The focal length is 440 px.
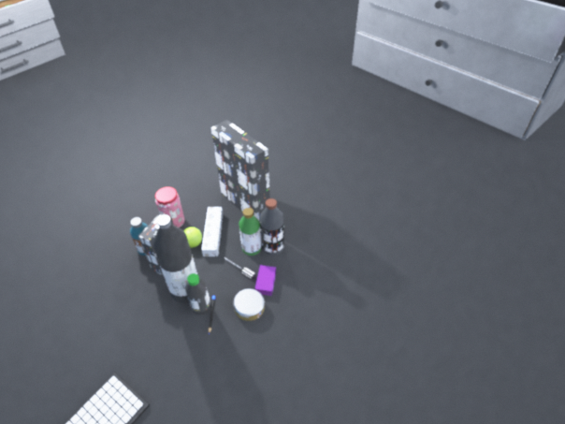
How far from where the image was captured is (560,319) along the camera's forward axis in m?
1.201

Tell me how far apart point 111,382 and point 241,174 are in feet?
2.184

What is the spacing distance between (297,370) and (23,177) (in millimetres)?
1251

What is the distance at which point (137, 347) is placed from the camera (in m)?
1.143

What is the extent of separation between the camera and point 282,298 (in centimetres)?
124.5

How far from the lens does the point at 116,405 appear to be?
1027 millimetres

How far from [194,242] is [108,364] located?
41.4cm

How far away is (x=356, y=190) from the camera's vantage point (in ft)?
5.027

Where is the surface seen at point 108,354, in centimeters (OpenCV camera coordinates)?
(-46.1, 37.6, 113.0)

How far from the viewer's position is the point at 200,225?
1431mm

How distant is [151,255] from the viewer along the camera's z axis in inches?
48.68

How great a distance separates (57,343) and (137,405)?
30.9cm

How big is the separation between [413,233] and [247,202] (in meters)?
0.533

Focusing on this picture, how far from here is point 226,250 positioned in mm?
1360

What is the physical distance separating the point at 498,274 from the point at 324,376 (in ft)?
1.961

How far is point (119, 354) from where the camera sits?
1.131m

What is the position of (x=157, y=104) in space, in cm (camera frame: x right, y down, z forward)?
(-55.7, -48.1, 191.1)

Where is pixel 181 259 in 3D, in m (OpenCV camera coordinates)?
(-0.258, 0.121, 1.094)
